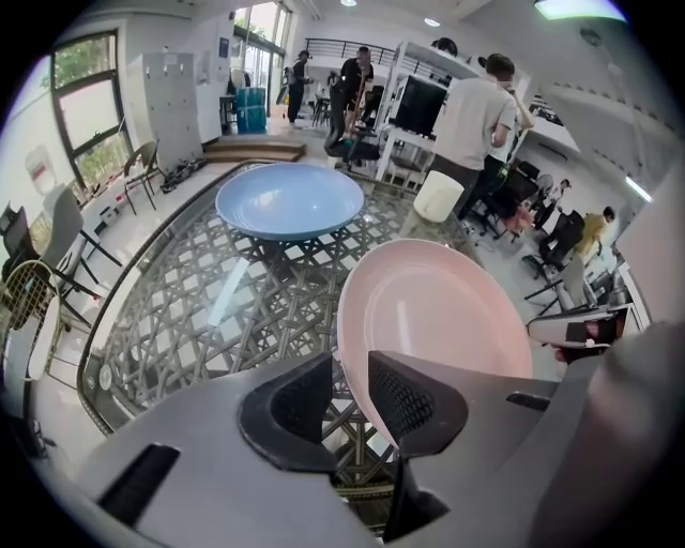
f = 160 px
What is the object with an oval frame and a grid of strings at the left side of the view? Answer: The object is a racket.
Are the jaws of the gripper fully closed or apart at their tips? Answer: Apart at their tips.
At what distance from the camera does the spot at <439, 188> appear? In inches, please. A rough figure will do. Answer: approx. 11 inches
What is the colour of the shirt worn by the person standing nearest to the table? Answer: The shirt is white.
Determine whether the pink plate at <439, 317> or the spot at <230, 259> is closer to the camera. Answer: the pink plate at <439, 317>
I want to know how far the spot at <352, 410> is from the camera. In inches, please. A rough figure will do. Answer: approx. 5 inches
Is the distance from the camera to the spot at <392, 334> smaller than the distance from the camera to the spot at <443, 208>? Answer: yes
